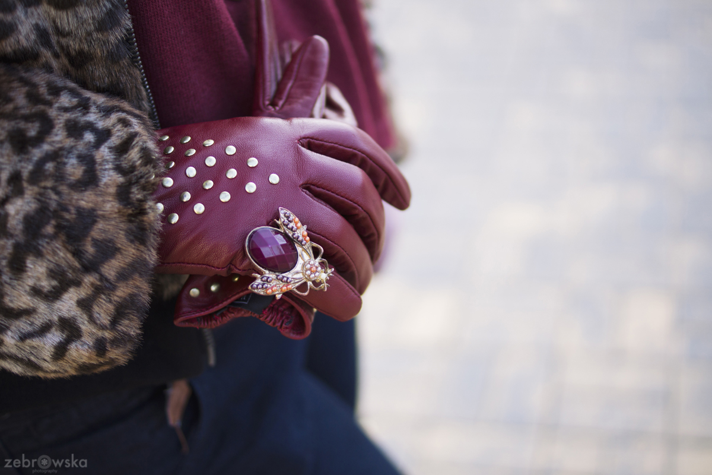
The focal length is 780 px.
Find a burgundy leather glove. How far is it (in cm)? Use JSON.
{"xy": [305, 188], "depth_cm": 47.7}
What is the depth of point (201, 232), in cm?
45.1
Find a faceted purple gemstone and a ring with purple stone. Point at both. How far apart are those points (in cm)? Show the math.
Faceted purple gemstone: at (272, 250), depth ~ 44.8 cm
Ring with purple stone: at (286, 257), depth ~ 44.9 cm
Offset in the image plane ~ 0.9 cm
Depth offset = 44.9 - 44.8 = 0.1 cm
Straight-line distance = sqrt(offset in the image plane**2 + depth offset**2) = sqrt(0.9**2 + 0.1**2) = 0.9 cm
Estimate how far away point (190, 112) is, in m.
0.520
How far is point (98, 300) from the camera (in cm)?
44.7
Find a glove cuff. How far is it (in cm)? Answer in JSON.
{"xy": [231, 290], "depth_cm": 47.2}
